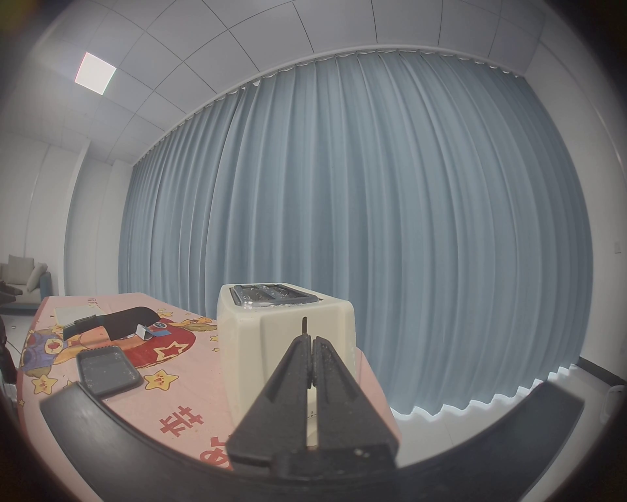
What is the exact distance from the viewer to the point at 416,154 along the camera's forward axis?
0.789 metres

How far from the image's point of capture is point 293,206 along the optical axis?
39.38 inches

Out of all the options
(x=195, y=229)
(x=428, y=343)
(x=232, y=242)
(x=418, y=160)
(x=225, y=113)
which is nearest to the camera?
(x=428, y=343)

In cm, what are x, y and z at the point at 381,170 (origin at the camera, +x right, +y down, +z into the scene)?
(38.2, -44.4, 84.6)

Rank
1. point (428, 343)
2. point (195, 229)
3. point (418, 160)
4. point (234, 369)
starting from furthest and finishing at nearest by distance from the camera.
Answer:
point (195, 229)
point (418, 160)
point (428, 343)
point (234, 369)

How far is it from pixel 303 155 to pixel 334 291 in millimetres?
884

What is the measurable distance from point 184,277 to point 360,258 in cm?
146.7

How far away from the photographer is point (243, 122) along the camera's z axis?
1.253 metres

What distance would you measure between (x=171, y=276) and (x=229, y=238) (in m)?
0.907

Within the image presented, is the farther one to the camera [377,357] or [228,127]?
[228,127]

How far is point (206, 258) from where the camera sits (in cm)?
113.2

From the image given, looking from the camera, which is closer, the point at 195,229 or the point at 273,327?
the point at 273,327

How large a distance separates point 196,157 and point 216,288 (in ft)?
4.367

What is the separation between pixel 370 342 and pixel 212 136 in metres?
2.164

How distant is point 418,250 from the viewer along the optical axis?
30.73 inches

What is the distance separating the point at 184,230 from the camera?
4.336 ft

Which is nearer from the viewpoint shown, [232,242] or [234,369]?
[234,369]

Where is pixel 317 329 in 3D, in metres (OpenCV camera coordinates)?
(0.004, 0.069, 0.140)

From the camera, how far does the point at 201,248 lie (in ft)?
3.854

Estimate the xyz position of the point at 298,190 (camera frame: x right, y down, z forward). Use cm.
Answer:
(-8.8, -37.0, 101.2)

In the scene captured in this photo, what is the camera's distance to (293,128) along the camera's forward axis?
1056mm

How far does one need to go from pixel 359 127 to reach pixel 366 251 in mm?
786

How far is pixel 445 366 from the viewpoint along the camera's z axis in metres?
0.669
